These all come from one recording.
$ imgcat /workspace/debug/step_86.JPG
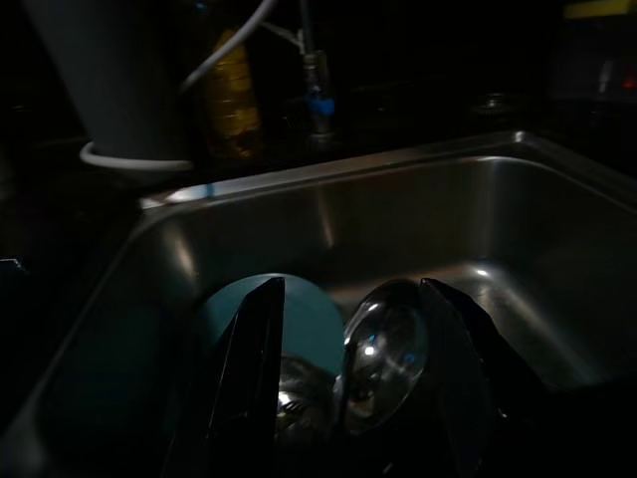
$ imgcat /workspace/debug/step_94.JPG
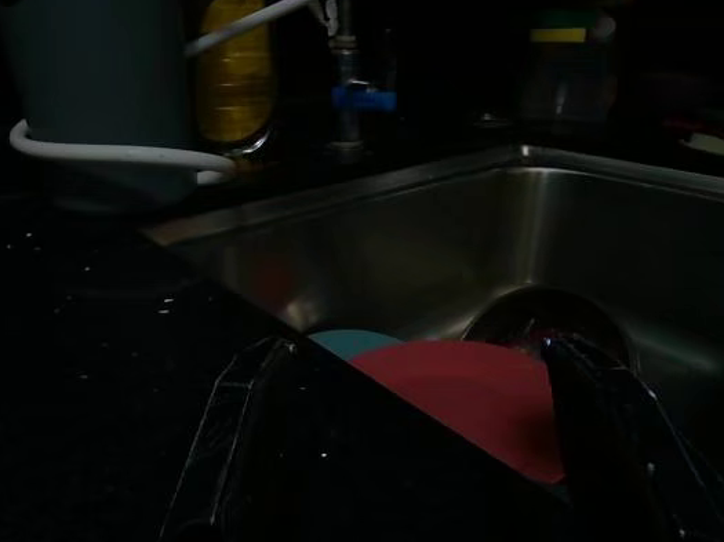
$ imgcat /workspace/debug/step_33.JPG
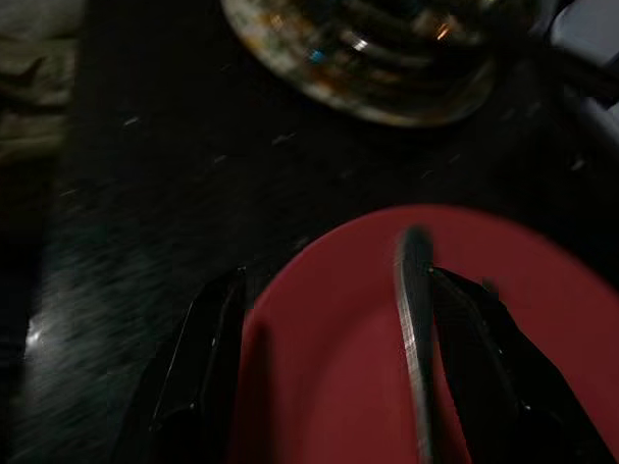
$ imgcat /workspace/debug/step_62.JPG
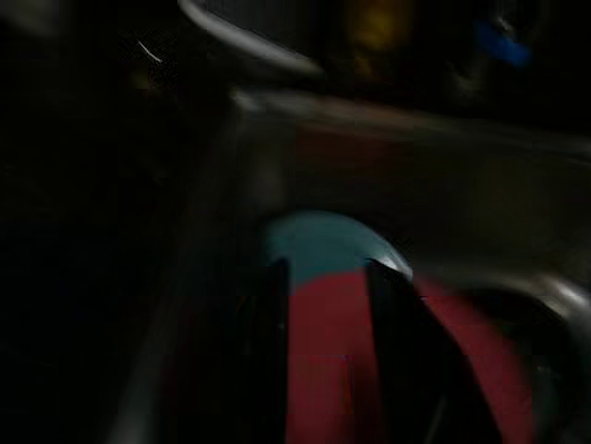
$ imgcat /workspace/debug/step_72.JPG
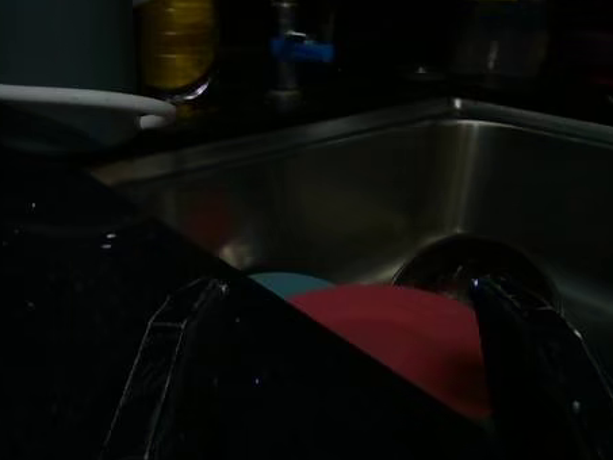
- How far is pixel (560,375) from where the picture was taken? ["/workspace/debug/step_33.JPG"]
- approx. 73 millimeters
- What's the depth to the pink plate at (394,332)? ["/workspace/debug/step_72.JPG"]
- approx. 471 millimeters
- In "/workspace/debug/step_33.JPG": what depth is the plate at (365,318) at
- approx. 144 millimeters
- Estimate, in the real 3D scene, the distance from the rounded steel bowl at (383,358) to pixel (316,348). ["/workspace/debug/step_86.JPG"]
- approx. 82 millimeters
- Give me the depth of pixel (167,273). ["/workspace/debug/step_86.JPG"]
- approx. 485 millimeters
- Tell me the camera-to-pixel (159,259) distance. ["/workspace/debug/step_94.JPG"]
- approx. 330 millimeters
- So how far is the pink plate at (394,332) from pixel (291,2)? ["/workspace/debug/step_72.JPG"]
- approx. 334 millimeters
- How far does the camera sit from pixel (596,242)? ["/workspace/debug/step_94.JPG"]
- approx. 645 millimeters
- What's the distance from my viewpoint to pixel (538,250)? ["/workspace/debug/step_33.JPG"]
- approx. 180 millimeters
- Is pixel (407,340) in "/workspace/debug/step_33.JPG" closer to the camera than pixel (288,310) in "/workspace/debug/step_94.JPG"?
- yes
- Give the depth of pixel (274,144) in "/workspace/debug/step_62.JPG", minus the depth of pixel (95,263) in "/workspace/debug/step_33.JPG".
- 224 millimeters
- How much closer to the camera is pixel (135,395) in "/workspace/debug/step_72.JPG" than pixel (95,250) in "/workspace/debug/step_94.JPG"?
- 271 millimeters
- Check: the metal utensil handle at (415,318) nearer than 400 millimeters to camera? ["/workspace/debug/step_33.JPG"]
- yes
